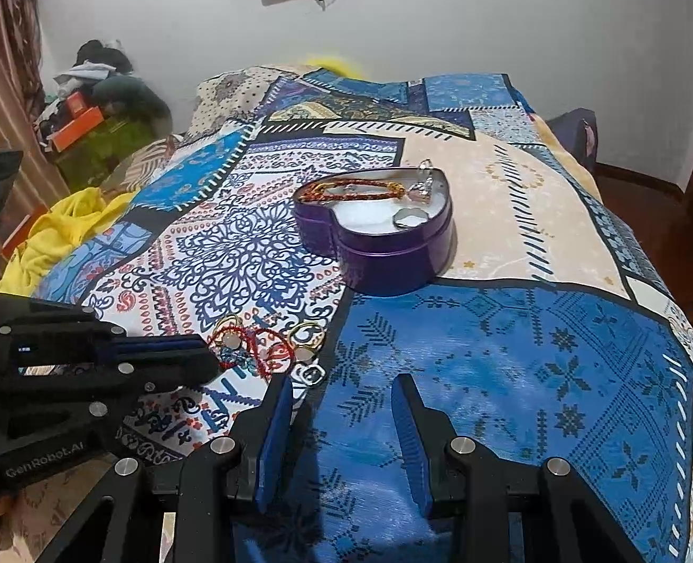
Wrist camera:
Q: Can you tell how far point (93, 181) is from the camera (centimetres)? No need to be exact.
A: 127 centimetres
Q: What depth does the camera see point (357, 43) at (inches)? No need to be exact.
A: 45 inches
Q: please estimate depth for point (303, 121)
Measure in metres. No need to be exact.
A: 0.34 metres
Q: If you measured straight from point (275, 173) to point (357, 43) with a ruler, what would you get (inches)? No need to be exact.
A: 50 inches
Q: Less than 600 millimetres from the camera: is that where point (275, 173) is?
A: yes
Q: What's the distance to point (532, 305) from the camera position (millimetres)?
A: 142 millimetres
